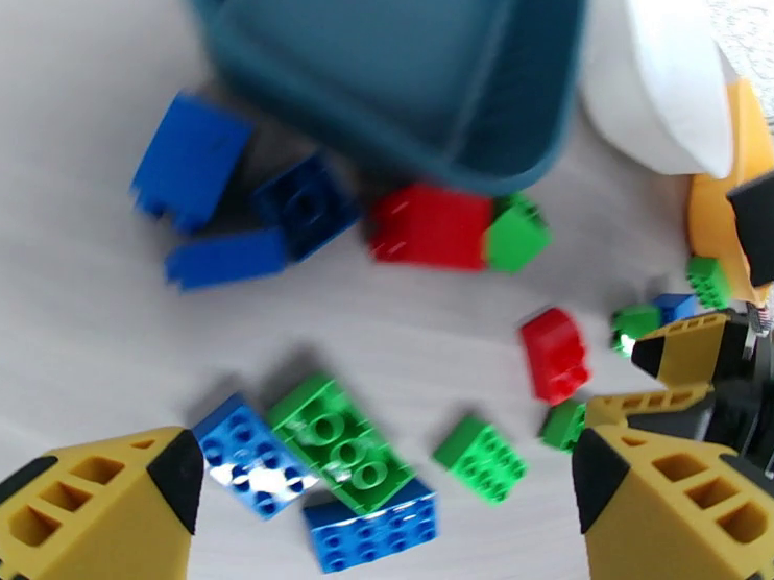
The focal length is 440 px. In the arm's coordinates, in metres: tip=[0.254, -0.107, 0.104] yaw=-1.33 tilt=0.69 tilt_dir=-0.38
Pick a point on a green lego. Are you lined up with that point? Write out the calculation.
Green lego: pixel (314, 419)
Spot straight below the gripper: (275, 381)
Gap right in the image ≈ 0.010 m
Gap up in the image ≈ -0.012 m
Image right, in the arm's axes = (cos(yaw), sin(yaw)) = (cos(-1.33), sin(-1.33)) = (0.238, -0.971)
Image up, in the arm's axes = (-sin(yaw), cos(yaw)) = (0.971, 0.238)
Move = gap right × image right + gap up × image up = 0.010 × (0.238, -0.971) + (-0.012) × (0.971, 0.238) = (-0.009, -0.013) m
New position = tip + move = (0.254, -0.107) + (-0.009, -0.013) = (0.245, -0.120) m
Length of the move = √((-0.009)² + (-0.013)²) = 0.016 m
Lined up (within 0.02 m)? 0.016 < 0.02, so yes
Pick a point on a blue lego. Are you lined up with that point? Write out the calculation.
Blue lego: pixel (245, 457)
Spot straight below the gripper: (275, 381)
Gap right in the image ≈ -0.018 m
Gap up in the image ≈ -0.027 m
Image right, in the arm's axes = (cos(yaw), sin(yaw)) = (cos(-1.33), sin(-1.33)) = (0.238, -0.971)
Image up, in the arm's axes = (-sin(yaw), cos(yaw)) = (0.971, 0.238)
Move = gap right × image right + gap up × image up = -0.018 × (0.238, -0.971) + (-0.027) × (0.971, 0.238) = (-0.031, 0.011) m
New position = tip + move = (0.254, -0.107) + (-0.031, 0.011) = (0.223, -0.096) m
Length of the move = √((-0.031)² + 0.011²) = 0.033 m
Lined up (within 0.02 m)? 0.033 ≥ 0.02, so no
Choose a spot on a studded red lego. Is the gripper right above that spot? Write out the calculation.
Studded red lego: pixel (552, 338)
Spot straight below the gripper: (275, 381)
Gap right in the image ≈ 0.147 m
Gap up in the image ≈ 0.011 m
Image right, in the arm's axes = (cos(yaw), sin(yaw)) = (cos(-1.33), sin(-1.33)) = (0.238, -0.971)
Image up, in the arm's axes = (-sin(yaw), cos(yaw)) = (0.971, 0.238)
Move = gap right × image right + gap up × image up = 0.147 × (0.238, -0.971) + 0.011 × (0.971, 0.238) = (0.046, -0.140) m
New position = tip + move = (0.254, -0.107) + (0.046, -0.140) = (0.300, -0.247) m
Length of the move = √(0.046² + (-0.140)²) = 0.147 m
Lined up (within 0.02 m)? 0.147 ≥ 0.02, so no
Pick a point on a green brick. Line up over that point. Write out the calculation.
Green brick: pixel (474, 453)
Spot straight below the gripper: (275, 381)
Gap right in the image ≈ 0.093 m
Gap up in the image ≈ -0.044 m
Image right, in the arm's axes = (cos(yaw), sin(yaw)) = (cos(-1.33), sin(-1.33)) = (0.238, -0.971)
Image up, in the arm's axes = (-sin(yaw), cos(yaw)) = (0.971, 0.238)
Move = gap right × image right + gap up × image up = 0.093 × (0.238, -0.971) + (-0.044) × (0.971, 0.238) = (-0.021, -0.101) m
New position = tip + move = (0.254, -0.107) + (-0.021, -0.101) = (0.233, -0.208) m
Length of the move = √((-0.021)² + (-0.101)²) = 0.103 m
Lined up to begin with (within 0.02 m)? 0.103 ≥ 0.02, so no
